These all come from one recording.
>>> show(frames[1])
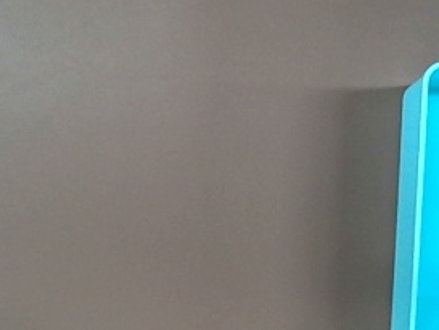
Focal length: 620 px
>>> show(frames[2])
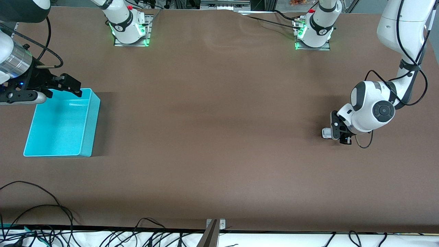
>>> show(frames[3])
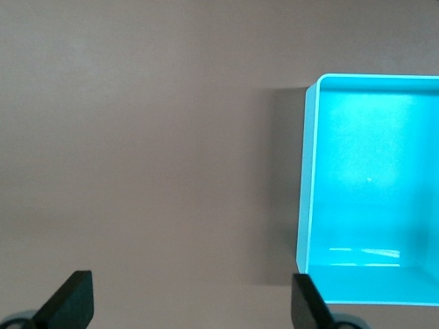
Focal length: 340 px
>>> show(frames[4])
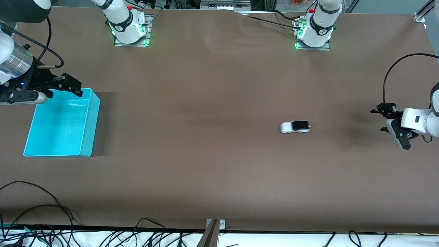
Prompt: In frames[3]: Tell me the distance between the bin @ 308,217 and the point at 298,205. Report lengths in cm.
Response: 10.1cm

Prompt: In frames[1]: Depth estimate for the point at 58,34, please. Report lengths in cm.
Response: 55.9cm

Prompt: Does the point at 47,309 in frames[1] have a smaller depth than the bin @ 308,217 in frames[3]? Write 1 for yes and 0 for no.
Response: 0

